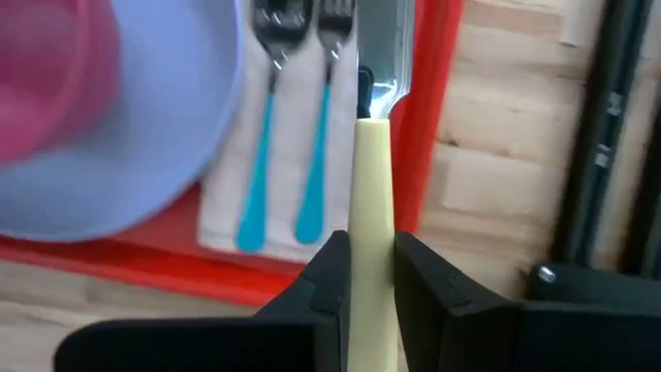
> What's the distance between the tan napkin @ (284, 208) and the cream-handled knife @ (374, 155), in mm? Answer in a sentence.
The actual distance between the tan napkin @ (284, 208) and the cream-handled knife @ (374, 155) is close to 156 millimeters.
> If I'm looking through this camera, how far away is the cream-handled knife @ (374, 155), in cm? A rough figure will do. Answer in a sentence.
The distance from the camera to the cream-handled knife @ (374, 155) is 10 centimeters.
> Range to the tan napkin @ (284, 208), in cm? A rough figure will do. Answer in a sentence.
From where the picture was taken, the tan napkin @ (284, 208) is about 24 centimeters away.
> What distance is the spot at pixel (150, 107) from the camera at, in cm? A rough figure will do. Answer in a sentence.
The depth of the spot at pixel (150, 107) is 24 centimeters.
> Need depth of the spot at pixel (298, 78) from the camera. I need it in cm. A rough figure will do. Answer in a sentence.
Seen from the camera, the spot at pixel (298, 78) lies at a depth of 24 centimeters.
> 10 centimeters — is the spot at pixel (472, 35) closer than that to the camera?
No.
